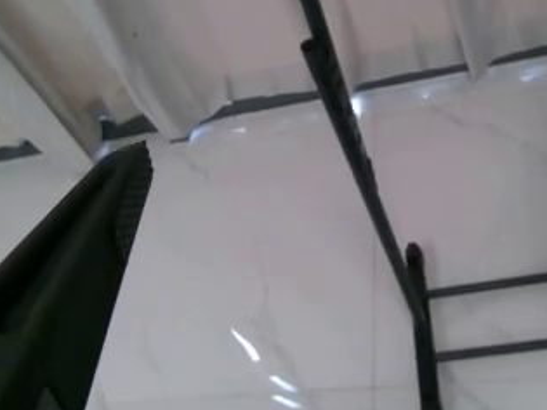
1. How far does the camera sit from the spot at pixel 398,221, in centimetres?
133.9 centimetres
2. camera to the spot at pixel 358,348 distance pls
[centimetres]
118.5 centimetres
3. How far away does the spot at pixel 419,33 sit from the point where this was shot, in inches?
59.6 inches
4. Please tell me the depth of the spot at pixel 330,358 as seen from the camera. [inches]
46.8 inches
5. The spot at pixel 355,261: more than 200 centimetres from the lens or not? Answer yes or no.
No
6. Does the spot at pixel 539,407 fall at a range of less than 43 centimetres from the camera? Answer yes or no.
No
